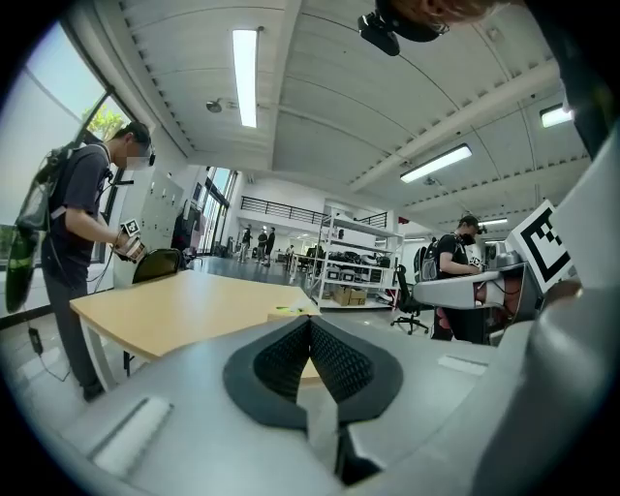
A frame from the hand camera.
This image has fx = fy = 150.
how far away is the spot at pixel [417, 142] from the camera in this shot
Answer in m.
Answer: ~1.39m
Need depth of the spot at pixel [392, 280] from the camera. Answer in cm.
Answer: ~320cm
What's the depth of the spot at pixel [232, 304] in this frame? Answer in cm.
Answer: ~64cm
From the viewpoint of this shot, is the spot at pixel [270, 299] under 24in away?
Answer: no
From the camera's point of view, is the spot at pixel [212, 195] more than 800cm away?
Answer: no
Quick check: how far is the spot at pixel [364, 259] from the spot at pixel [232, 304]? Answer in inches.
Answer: ~102in
